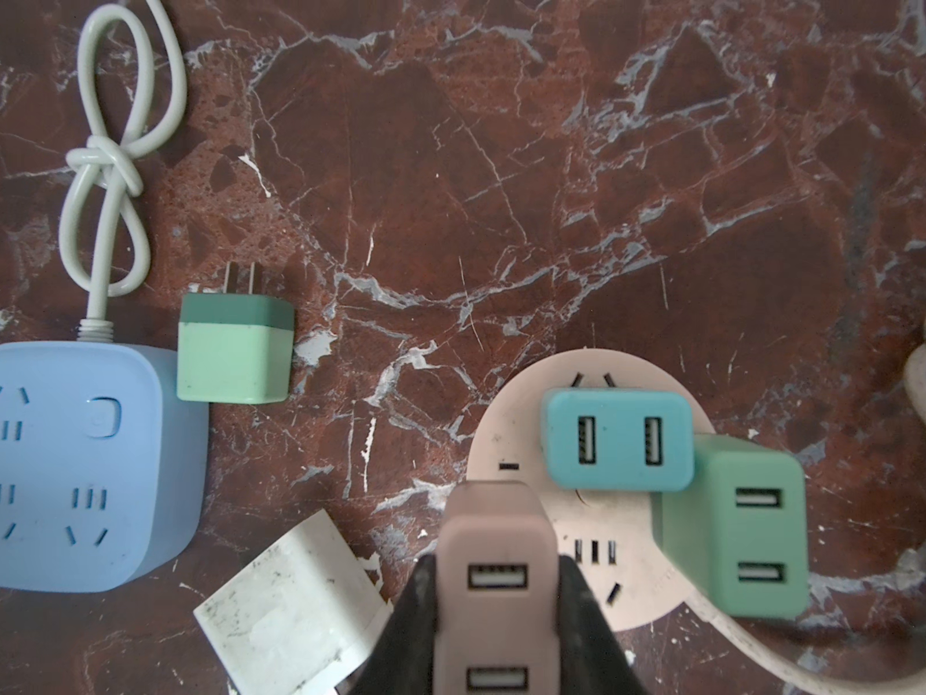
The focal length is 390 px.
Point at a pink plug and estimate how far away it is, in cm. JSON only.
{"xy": [495, 578], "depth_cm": 8.2}
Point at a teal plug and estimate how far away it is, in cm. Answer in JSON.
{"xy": [617, 439], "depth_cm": 10.9}
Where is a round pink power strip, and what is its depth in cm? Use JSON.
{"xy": [509, 433], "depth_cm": 15.6}
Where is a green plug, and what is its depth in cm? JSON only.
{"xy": [738, 529], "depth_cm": 10.4}
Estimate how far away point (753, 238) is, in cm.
18.3
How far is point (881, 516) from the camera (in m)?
0.171
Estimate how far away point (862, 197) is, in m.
0.181
